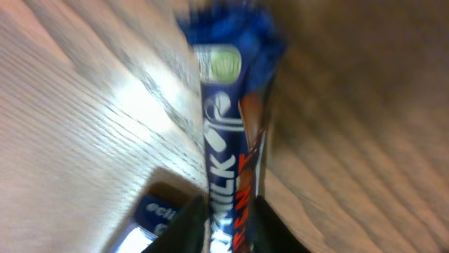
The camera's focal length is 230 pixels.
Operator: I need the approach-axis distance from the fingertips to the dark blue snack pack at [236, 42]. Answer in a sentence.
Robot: Along where the gripper points, the separation between its tips and the dark blue snack pack at [236, 42] is 1.4 centimetres.
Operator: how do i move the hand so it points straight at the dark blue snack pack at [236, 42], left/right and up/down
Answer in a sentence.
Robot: The sideways and vertical offset from the gripper's axis to the dark blue snack pack at [236, 42] is 0.4 centimetres right and 6.4 centimetres up.
